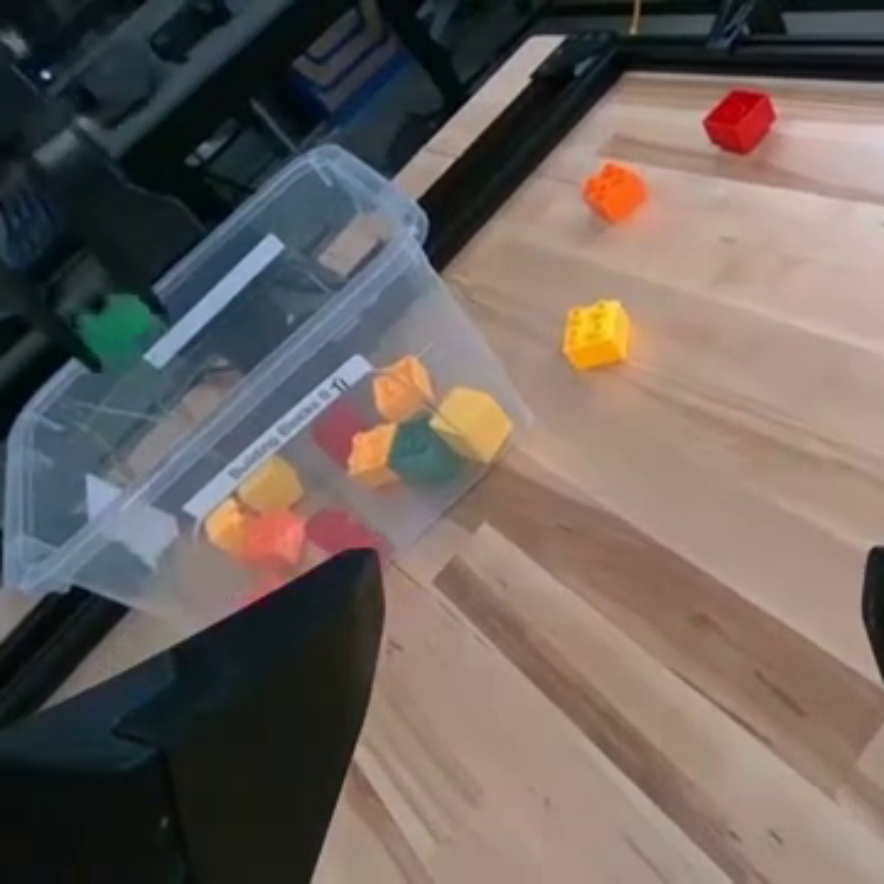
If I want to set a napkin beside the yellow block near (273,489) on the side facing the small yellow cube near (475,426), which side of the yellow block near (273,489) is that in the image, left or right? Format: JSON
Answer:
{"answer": "right"}
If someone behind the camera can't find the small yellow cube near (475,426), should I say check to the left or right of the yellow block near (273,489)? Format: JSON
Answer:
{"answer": "right"}
